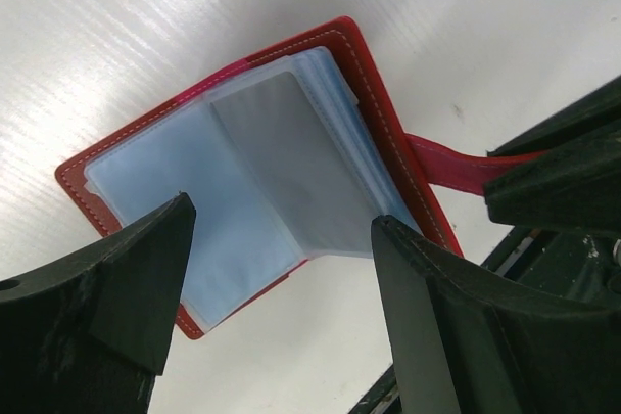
**Question:** What left-right shift would put the TCP in line with the red cover at pixel (340, 36)?
**Answer:** In the left-right direction, the red cover at pixel (340, 36) is displaced from the claw by 1.8 cm right.

**Question:** Approach-axis distance from fingertips to the red cover at pixel (340, 36), please.
**Answer:** Along where the gripper points, the separation between its tips and the red cover at pixel (340, 36) is 1.8 cm.

